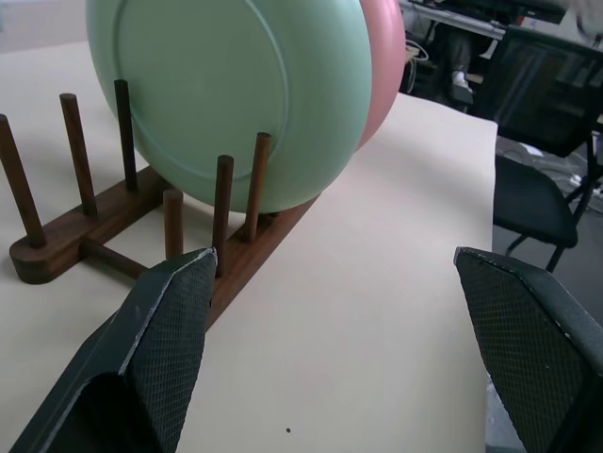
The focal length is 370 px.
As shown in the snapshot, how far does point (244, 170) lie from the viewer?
231 millimetres

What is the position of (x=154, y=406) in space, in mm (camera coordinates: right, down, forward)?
(-26, 31, 64)

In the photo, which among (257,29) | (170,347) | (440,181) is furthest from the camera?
(440,181)

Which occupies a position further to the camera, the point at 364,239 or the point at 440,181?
the point at 440,181

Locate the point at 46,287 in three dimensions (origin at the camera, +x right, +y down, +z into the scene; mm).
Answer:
(-148, 35, 213)

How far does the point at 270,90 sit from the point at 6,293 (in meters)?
0.184

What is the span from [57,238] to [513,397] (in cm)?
24.4

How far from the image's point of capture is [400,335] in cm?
23.8

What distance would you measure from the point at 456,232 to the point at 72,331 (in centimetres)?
31.0

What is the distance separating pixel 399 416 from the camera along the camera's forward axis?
19.5 centimetres

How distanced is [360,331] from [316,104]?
0.454 ft

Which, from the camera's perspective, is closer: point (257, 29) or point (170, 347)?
point (170, 347)

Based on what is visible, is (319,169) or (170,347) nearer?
(170,347)

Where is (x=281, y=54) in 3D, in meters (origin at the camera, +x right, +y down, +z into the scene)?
(-0.011, -0.085, 0.183)

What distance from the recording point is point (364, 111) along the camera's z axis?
20.6 cm

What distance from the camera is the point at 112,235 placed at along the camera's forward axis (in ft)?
0.820

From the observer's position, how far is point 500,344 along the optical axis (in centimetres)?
8.0

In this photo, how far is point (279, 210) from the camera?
0.257 meters

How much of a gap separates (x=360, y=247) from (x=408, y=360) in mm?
101

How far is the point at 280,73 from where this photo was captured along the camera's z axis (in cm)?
18.9

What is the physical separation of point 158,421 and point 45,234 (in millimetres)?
208

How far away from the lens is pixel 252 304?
0.234m

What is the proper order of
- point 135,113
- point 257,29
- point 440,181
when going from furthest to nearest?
point 440,181, point 135,113, point 257,29
